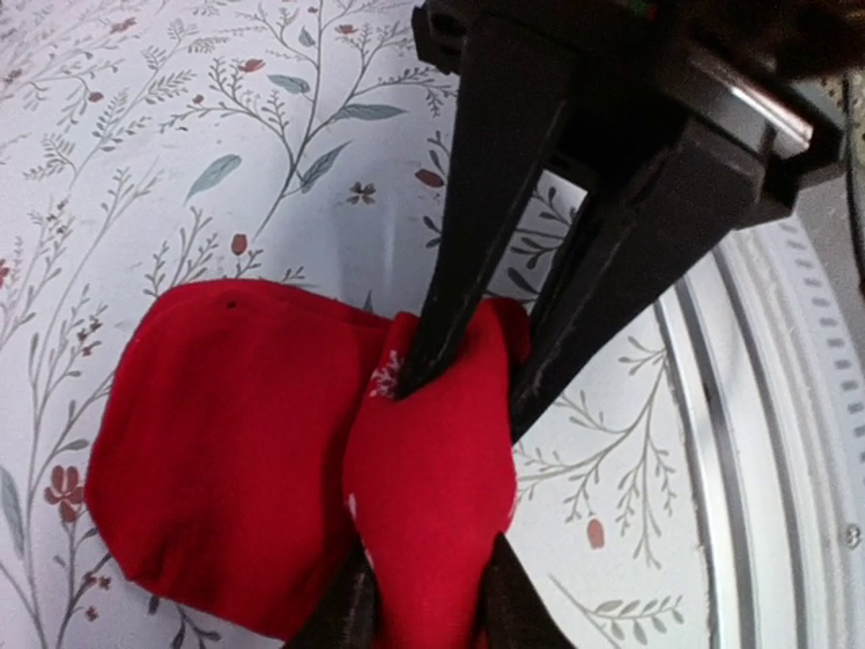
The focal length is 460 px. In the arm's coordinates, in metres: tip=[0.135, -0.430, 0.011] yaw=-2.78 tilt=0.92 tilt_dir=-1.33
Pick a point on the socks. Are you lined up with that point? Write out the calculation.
Socks: at (230, 446)
Going straight down, the gripper lands at: (429, 551)
Offset right in the image ≈ -0.047 m
Offset up in the image ≈ 0.021 m
Image right, in the arm's axes = (cos(yaw), sin(yaw)) = (cos(-2.78), sin(-2.78)) = (-0.935, -0.354)
Image up, in the arm's axes = (-sin(yaw), cos(yaw)) = (0.354, -0.935)
Move = offset right · image right + offset up · image up = -0.047 · (-0.935, -0.354) + 0.021 · (0.354, -0.935) = (0.051, -0.003) m
New position = tip + move = (0.135, -0.430) + (0.051, -0.003) = (0.186, -0.433) m
Length of the move = √(0.051² + (-0.003)²) = 0.051 m
Lined up (within 0.02 m)? 0.051 ≥ 0.02, so no
